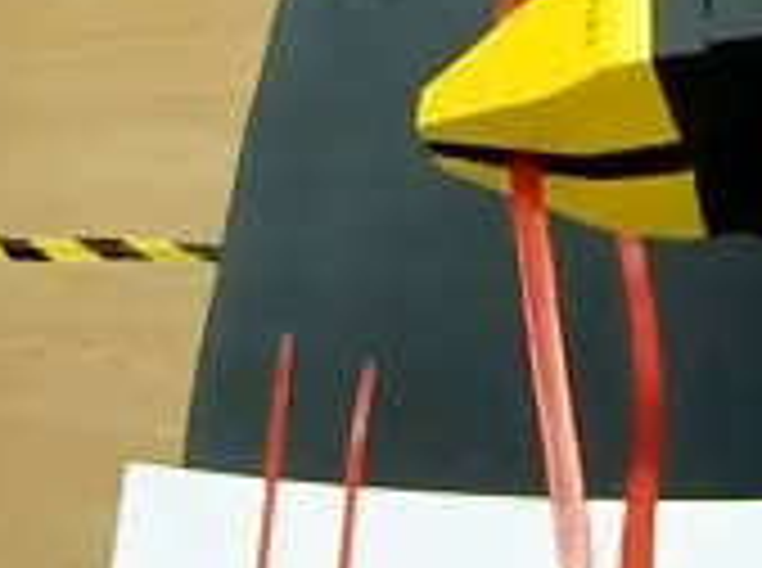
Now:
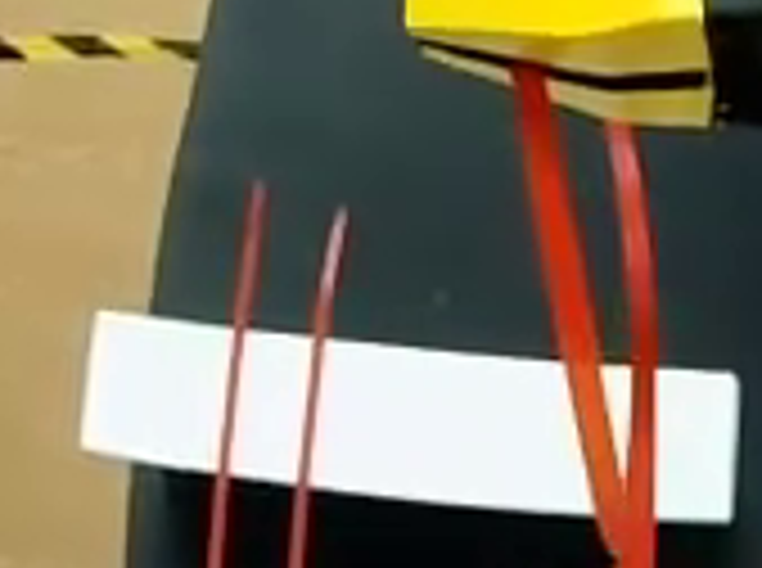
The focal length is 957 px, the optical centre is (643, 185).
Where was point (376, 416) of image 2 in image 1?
[410, 547]
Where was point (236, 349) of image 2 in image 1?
[268, 499]
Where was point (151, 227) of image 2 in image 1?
[179, 406]
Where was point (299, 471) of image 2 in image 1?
out of view
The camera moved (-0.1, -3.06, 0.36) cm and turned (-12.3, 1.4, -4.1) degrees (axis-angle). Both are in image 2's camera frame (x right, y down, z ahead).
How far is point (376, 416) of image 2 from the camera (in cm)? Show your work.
In image 1: (410, 547)
Lens distortion: too large to triangulate
Depth ≈ 36.8 cm
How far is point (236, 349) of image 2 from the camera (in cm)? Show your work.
In image 1: (268, 499)
Lens distortion: too large to triangulate
Depth ≈ 36.7 cm
